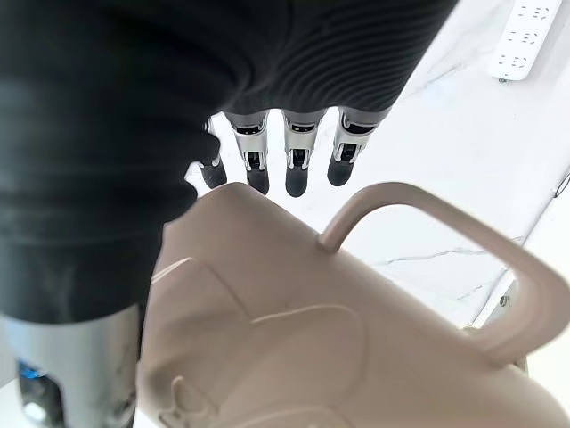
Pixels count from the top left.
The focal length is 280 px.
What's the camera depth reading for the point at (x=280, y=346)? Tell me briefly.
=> I'd say 10.4 centimeters.
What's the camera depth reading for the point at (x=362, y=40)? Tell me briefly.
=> I'd say 6.4 centimeters.
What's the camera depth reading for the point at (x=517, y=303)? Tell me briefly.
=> I'd say 7.8 centimeters.
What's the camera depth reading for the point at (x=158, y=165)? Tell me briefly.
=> I'd say 6.1 centimeters.
